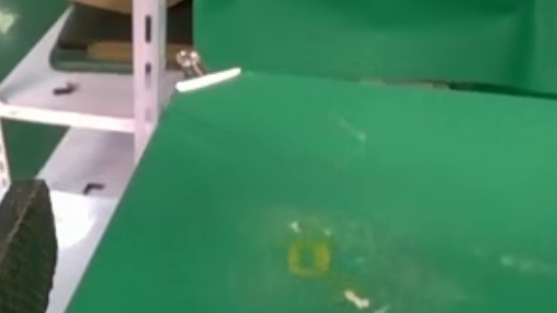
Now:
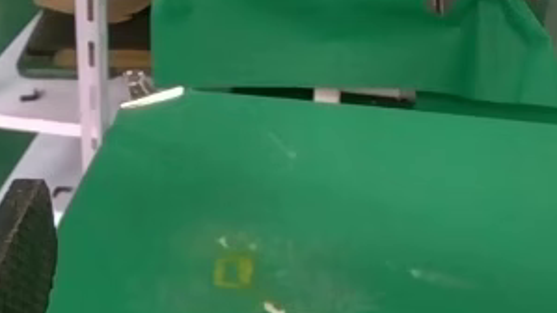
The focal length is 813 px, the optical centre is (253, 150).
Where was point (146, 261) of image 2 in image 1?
[214, 246]
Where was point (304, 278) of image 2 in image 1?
[386, 265]
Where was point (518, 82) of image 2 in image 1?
out of view
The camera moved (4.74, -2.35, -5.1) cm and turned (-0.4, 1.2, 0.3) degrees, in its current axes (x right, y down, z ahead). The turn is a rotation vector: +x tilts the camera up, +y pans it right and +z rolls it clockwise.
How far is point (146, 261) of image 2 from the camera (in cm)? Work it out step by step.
Same point in image 1: (214, 246)
Lens distortion: small
With the camera's turn undone = (214, 246) rotated by (0.4, -1.2, -0.3) degrees = (197, 241)
Shift in x = 197 - 146 = 51 px
Pixels from centre = 197 - 253 = -56 px
Depth = (focal length × move right - pixels from centre × move ahead) / shift = (813 × 4.74 - (-56) × (-5.1)) / 51 = (3853.62 - 285.6) / 51 = 3568.02 / 51 = 70.0 cm
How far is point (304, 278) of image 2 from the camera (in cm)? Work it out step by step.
Same point in image 1: (386, 265)
Lens distortion: small
With the camera's turn undone = (386, 265) rotated by (0.4, -1.2, -0.3) degrees = (369, 258)
Shift in x = 369 - 304 = 65 px
Pixels from centre = 369 - 253 = 116 px
Depth = (focal length × move right - pixels from centre × move ahead) / shift = (813 × 4.74 - 116 × (-5.1)) / 65 = (3853.62 - (-591.6)) / 65 = 4445.22 / 65 = 68.4 cm
